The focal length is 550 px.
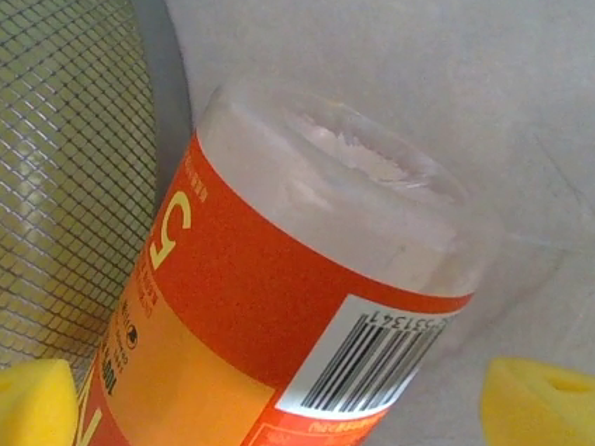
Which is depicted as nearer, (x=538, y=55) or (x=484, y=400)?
(x=484, y=400)

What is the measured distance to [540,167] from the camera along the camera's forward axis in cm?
12.1

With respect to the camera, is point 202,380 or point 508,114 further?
point 508,114

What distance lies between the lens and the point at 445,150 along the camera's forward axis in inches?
5.07

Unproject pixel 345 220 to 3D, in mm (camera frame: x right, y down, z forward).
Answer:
(7, 0, 79)

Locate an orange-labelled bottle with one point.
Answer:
(254,331)

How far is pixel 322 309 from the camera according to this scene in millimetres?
82

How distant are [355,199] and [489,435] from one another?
1.91 inches

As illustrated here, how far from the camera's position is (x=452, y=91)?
126 millimetres

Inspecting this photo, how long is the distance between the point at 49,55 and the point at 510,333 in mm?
117

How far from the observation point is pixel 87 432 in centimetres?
10.9

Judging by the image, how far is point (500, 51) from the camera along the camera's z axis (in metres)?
0.121

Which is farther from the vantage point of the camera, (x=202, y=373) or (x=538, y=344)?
(x=538, y=344)

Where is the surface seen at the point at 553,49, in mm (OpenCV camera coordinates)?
(55, -37, 117)

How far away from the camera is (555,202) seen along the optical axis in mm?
121

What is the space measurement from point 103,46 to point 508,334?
0.115 m

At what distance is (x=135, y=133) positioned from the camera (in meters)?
0.135
